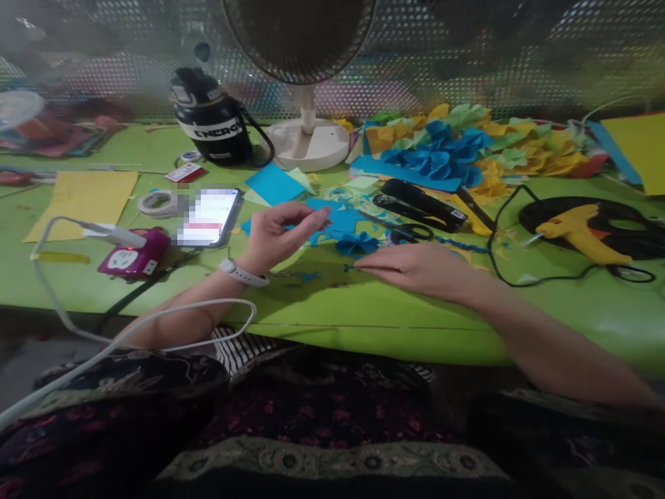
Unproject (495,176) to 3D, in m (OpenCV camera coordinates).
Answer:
(0.287, -0.173, 0.420)

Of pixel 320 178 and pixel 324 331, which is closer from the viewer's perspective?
pixel 324 331

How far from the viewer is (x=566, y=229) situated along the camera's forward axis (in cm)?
35.0

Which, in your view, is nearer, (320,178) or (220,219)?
(220,219)

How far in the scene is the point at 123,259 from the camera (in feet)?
0.917

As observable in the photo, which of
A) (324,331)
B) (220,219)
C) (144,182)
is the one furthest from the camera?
(144,182)

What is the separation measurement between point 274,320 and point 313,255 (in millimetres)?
134

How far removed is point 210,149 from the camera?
0.394 meters

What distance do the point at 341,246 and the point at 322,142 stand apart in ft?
0.992

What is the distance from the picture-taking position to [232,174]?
433 mm

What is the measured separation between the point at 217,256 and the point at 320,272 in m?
0.166

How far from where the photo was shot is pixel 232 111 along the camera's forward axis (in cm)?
35.7

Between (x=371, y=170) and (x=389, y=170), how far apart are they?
35 millimetres

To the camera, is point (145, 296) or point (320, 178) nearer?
point (145, 296)

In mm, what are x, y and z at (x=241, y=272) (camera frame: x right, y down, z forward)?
(-102, 33, 232)

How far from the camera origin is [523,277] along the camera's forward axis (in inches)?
13.01

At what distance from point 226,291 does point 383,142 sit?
1.598 feet

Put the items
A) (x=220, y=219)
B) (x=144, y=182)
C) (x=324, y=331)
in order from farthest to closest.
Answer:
1. (x=144, y=182)
2. (x=220, y=219)
3. (x=324, y=331)

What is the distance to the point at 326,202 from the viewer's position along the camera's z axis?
15.52 inches

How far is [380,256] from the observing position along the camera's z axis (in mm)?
239

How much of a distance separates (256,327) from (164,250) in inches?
8.59

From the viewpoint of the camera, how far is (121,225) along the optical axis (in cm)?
34.9

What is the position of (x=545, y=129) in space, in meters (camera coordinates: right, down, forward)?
(0.431, -0.323, 0.493)
